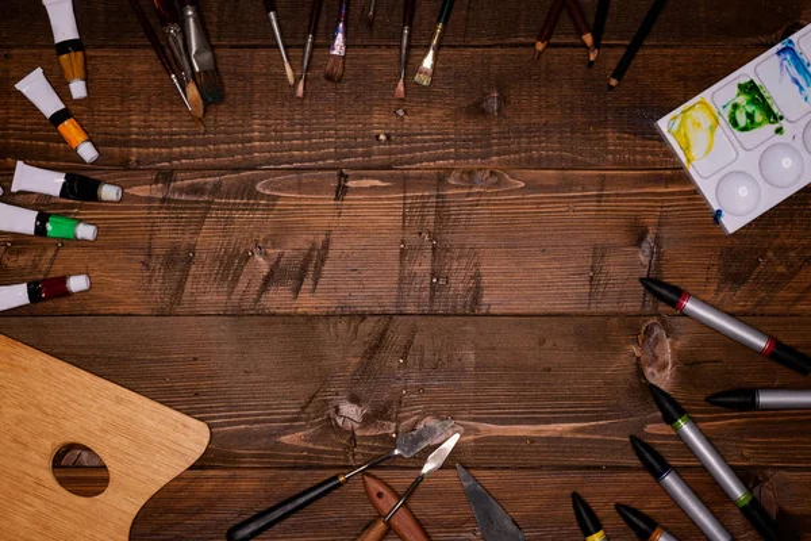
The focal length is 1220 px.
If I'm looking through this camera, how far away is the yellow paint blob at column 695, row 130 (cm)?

100.3 centimeters.

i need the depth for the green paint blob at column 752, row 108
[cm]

100.5 centimeters.

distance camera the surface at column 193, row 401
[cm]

99.5 centimeters.

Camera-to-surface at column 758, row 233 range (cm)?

100.8 centimeters.

